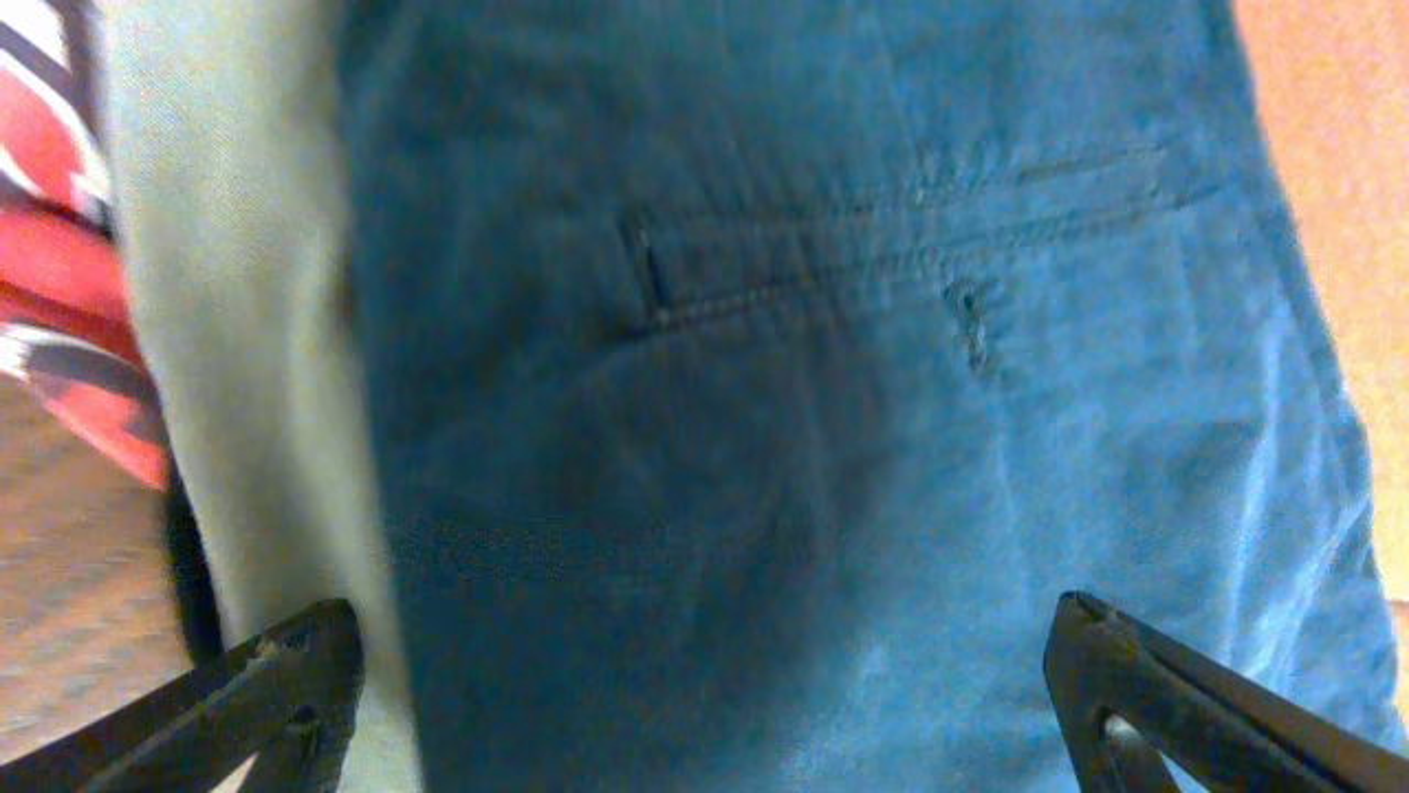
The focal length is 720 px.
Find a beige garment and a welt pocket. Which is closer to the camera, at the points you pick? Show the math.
Beige garment: at (223, 80), depth: about 9.4 cm
Welt pocket: at (732, 263), depth: about 12.0 cm
Compare the depths: 9.4 < 12.0
Answer: beige garment
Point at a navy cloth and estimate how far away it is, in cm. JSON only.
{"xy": [848, 351], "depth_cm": 12.9}
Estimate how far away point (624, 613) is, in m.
0.109
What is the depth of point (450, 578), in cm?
10.0
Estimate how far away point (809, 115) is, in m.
0.131
